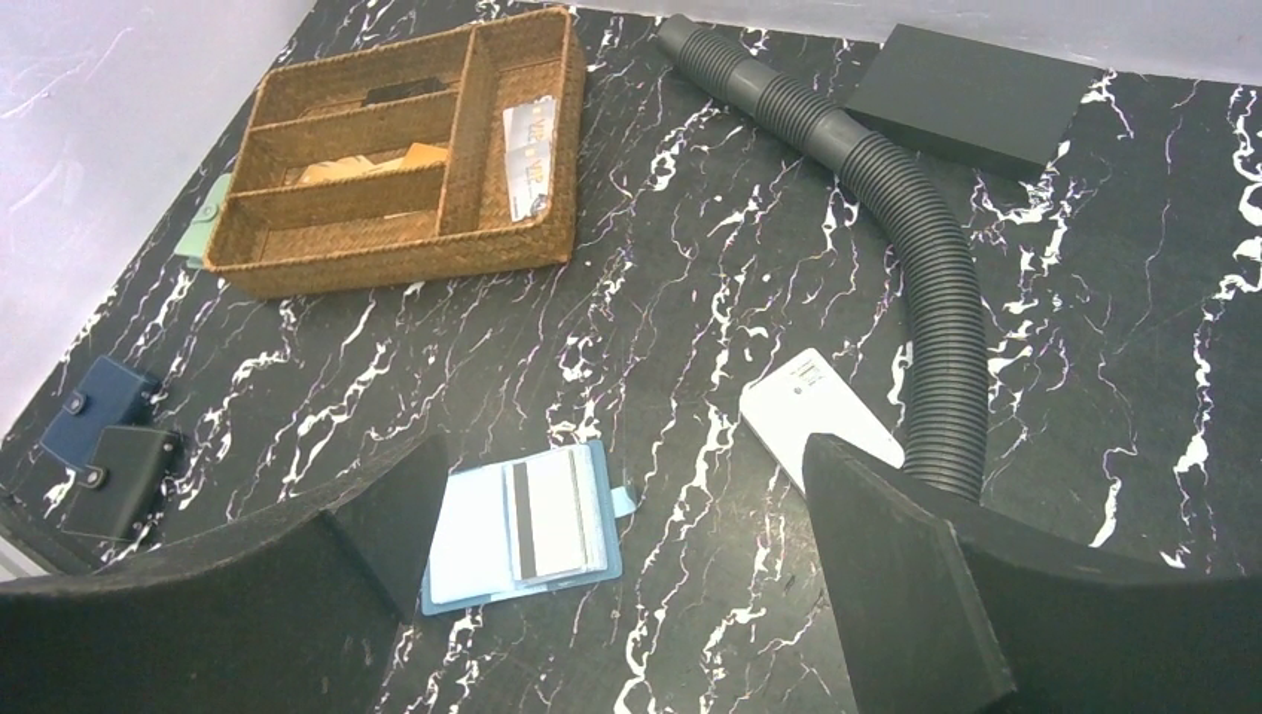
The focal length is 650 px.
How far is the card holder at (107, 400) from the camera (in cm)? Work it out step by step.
Actual size: about 10.7 cm
Edge pixels: (63, 463), (134, 370)
Size in pixels = sqrt((134 - 63)^2 + (463 - 370)^2) = 117 px
Depth = focal length * actual size / size in pixels = 650 * 10.7 / 117 = 59.4 cm
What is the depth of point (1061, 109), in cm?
48.7
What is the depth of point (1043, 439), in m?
0.425
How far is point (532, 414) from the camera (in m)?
0.527
